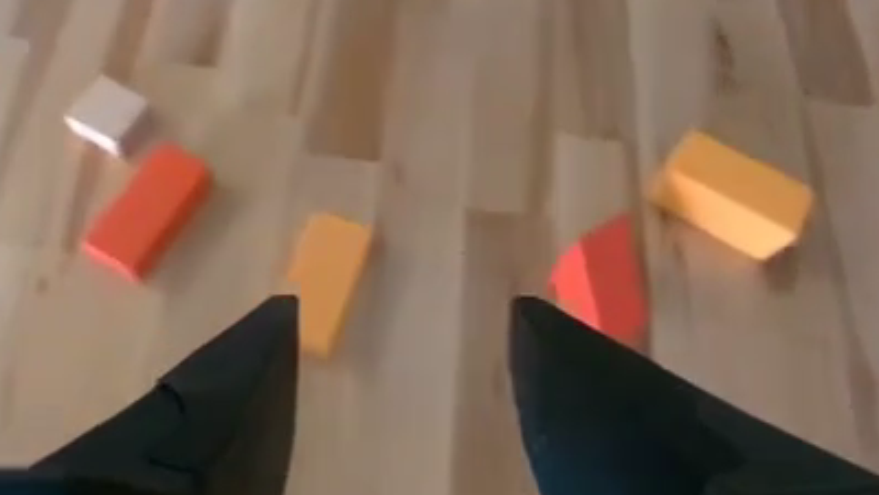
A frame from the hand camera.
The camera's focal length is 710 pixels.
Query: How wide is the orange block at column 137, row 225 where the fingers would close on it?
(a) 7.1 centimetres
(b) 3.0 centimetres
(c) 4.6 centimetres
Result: b
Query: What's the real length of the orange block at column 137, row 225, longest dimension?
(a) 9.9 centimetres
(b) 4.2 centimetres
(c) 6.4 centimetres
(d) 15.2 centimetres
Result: c
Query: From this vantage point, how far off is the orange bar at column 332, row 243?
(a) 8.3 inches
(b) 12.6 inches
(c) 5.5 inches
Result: b
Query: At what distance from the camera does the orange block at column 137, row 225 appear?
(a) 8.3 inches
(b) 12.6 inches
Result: b
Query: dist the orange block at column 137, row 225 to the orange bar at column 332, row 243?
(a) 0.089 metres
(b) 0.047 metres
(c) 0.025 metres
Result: a
